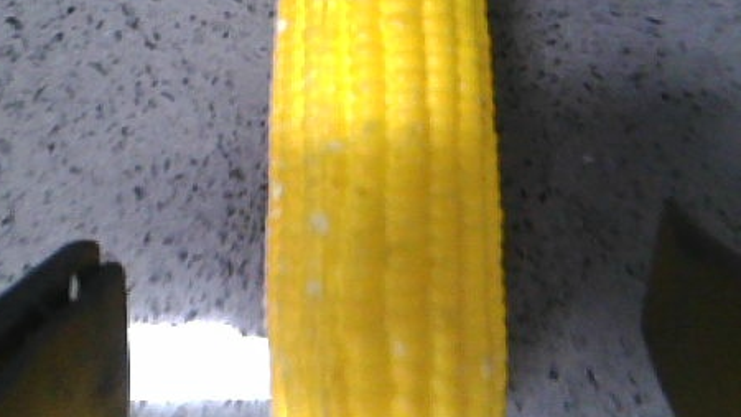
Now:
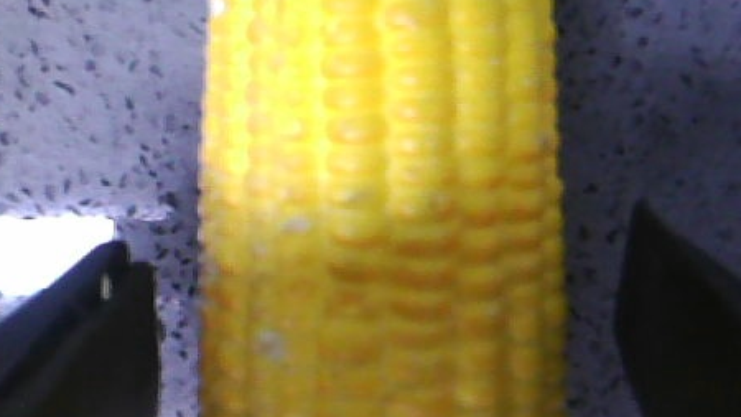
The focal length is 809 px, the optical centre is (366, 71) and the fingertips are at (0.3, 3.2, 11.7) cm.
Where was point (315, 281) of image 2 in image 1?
[344, 182]
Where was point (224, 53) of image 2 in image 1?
[287, 52]
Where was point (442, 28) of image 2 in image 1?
[418, 29]
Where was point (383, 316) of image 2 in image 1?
[386, 201]
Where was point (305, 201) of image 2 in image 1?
[338, 133]
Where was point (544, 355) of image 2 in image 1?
[485, 235]
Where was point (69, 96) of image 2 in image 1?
[170, 102]
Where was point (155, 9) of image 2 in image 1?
[230, 42]
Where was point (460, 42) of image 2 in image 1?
[429, 37]
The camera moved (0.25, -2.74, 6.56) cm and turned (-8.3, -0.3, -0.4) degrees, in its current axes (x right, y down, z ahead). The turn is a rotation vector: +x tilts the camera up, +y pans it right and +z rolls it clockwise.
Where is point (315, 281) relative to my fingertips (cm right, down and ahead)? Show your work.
Same point in image 1: (344, 182)
Lens distortion: small
Without the rotation = (344, 182) rotated by (8.3, 0.3, 0.4) degrees = (348, 64)
Shift in y = 64 - 281 = -217 px
Pixels from centre = 64 - 71 = -7 px
Depth = (focal length · move down - pixels from centre · move ahead) / shift = (809 · (-2.74) - (-7) · 6.56) / (-217) = (-2216.66 - (-45.92)) / (-217) = -2170.74 / (-217) = 10.0 cm
Right of the camera = (x - centre x) · depth / focal length = (315 - 366) · 10.0 / 809 = -0.6 cm
Down from the camera = (y - centre y) · depth / focal length = (281 - 71) · 10.0 / 809 = 2.6 cm
From the fingertips = (right, down, depth) - fingertips = (-0.6, 2.6, 10.0) - (0.3, 3.2, 11.7) = (-0.9, -0.6, -1.7) cm
Between the fingers? maybe
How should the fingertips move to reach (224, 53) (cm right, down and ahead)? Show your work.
Same point in image 1: (287, 52)
Lens distortion: small
Without the rotation = (287, 52) rotated by (8.3, 0.3, 0.4) degrees = (291, -67)
Shift in y = -67 - 53 = -120 px
Pixels from centre = -67 - 71 = -138 px
Depth = (focal length · move down - pixels from centre · move ahead) / shift = (809 · (-2.74) - (-138) · 6.56) / (-120) = (-2216.66 - (-905.28)) / (-120) = -1311.38 / (-120) = 10.9 cm
Right of the camera = (x - centre x) · depth / focal length = (224 - 366) · 10.9 / 809 = -1.9 cm
Down from the camera = (y - centre y) · depth / focal length = (53 - 71) · 10.9 / 809 = -0.2 cm
From the fingertips = (right, down, depth) - fingertips = (-1.9, -0.2, 10.9) - (0.3, 3.2, 11.7) = (-2.2, -3.4, -0.8) cm
Between the fingers? no
